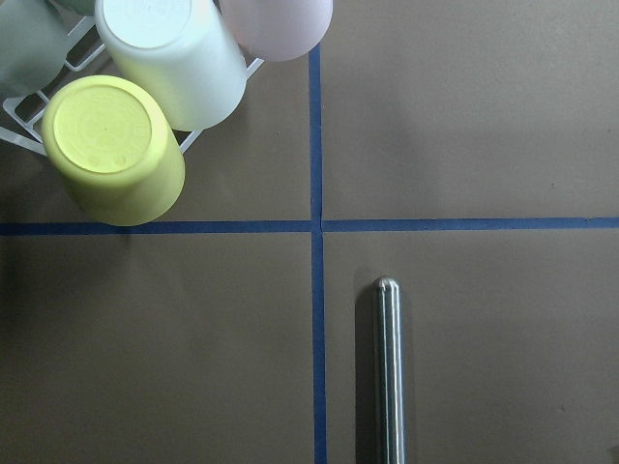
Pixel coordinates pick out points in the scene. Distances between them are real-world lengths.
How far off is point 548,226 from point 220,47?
307mm

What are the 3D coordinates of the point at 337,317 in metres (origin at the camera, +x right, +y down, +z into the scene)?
(0.022, 0.069, 0.374)

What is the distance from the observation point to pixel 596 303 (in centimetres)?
38.6

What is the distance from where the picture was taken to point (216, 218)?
0.372 m

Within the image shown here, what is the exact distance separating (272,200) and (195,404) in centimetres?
17.7

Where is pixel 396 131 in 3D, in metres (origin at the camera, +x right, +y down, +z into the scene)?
(0.073, -0.088, 0.384)

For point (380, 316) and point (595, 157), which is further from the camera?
point (595, 157)

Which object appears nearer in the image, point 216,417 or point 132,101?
point 132,101

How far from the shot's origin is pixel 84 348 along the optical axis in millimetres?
362

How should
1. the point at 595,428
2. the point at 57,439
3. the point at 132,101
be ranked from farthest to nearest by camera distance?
the point at 595,428 → the point at 57,439 → the point at 132,101

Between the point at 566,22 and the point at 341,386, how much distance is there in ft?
1.222

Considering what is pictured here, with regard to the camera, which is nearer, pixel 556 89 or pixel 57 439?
pixel 57 439

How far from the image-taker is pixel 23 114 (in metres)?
0.363

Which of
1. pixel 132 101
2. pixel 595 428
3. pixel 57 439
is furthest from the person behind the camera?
pixel 595 428

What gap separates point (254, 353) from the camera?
0.369 m

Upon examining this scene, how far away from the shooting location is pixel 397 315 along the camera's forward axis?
0.361 meters

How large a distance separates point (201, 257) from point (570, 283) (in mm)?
314

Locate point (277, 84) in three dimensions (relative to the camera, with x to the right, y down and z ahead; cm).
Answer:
(-2.8, -12.7, 38.0)

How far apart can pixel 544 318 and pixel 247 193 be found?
273 mm

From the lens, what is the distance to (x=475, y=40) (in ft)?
1.282

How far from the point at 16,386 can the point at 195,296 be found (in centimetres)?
15.8

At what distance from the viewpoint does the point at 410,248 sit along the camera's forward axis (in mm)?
380

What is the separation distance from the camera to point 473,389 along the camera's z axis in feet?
1.237
